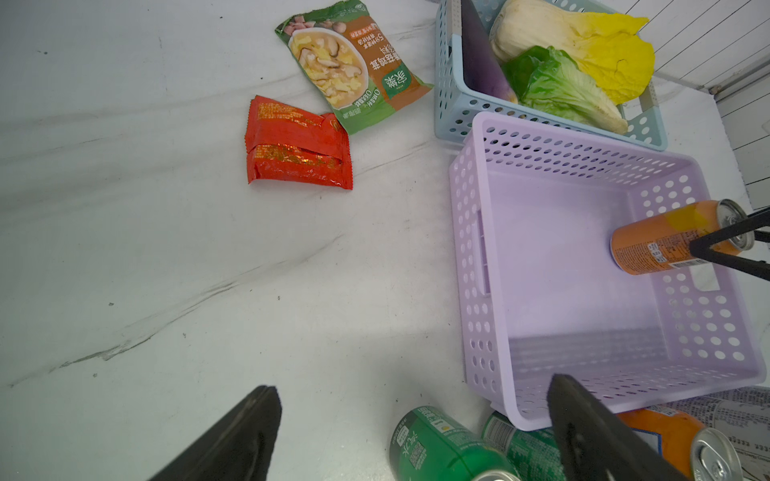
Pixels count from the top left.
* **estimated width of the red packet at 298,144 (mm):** 70
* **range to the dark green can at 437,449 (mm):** 182
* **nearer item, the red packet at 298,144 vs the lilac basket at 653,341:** red packet
